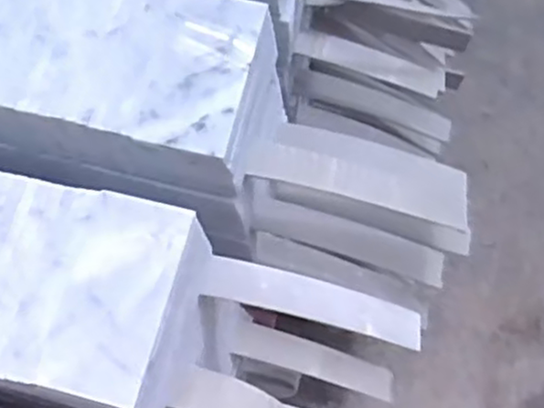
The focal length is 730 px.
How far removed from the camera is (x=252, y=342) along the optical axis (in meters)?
0.794

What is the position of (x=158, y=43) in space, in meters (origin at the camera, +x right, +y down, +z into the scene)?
(-0.098, -0.139, 0.626)

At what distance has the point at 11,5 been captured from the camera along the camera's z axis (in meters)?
0.636

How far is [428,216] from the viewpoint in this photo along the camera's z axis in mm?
699

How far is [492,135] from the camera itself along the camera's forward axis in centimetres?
142.9

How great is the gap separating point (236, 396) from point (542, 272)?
0.869 m

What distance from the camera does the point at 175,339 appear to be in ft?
1.882

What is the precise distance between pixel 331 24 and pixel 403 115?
0.545 feet

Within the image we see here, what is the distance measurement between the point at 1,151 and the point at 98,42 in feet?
0.464

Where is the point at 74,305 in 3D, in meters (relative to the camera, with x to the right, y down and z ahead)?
(-0.147, 0.075, 0.537)

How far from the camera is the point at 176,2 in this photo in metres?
0.644

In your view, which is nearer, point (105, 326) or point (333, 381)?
point (105, 326)

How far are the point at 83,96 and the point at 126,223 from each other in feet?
0.400

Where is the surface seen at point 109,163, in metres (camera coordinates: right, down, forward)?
(-0.147, -0.037, 0.654)

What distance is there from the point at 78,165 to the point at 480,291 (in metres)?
0.838

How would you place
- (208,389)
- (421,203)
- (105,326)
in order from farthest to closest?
1. (421,203)
2. (208,389)
3. (105,326)

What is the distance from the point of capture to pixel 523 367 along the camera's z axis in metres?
1.243

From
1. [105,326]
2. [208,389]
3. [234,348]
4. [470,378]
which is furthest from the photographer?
[470,378]

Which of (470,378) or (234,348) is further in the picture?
(470,378)

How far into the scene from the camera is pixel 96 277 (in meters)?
0.544

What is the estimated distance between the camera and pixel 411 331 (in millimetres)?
664

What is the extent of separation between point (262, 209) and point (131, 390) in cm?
27.7

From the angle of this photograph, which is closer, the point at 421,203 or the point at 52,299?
the point at 52,299
